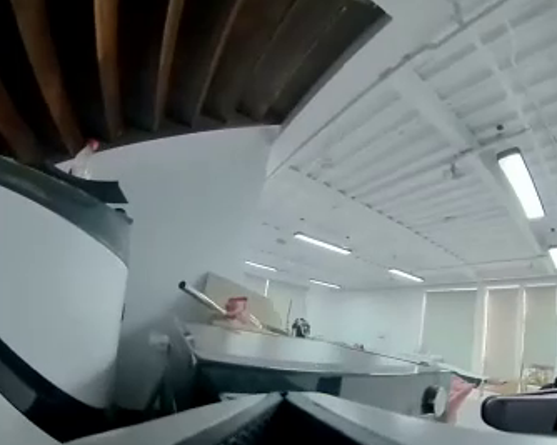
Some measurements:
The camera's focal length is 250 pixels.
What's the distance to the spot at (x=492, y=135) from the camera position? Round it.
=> approx. 1.8 m
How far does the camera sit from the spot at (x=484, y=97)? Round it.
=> approx. 1.6 m
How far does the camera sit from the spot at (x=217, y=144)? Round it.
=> approx. 1.9 m
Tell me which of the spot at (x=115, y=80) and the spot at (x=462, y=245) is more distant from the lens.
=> the spot at (x=462, y=245)
